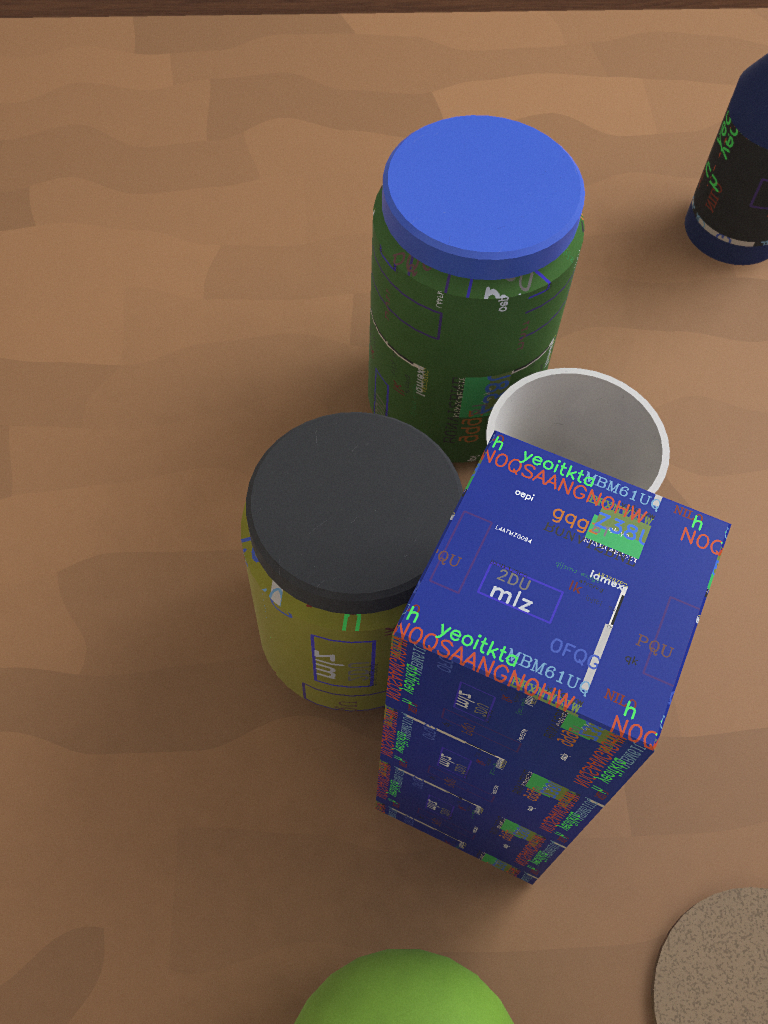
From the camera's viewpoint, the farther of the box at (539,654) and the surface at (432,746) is the surface at (432,746).
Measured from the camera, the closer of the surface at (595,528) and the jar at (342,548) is the surface at (595,528).
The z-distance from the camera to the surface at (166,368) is 53.2 cm.
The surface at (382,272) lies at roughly 42.0 cm from the camera.
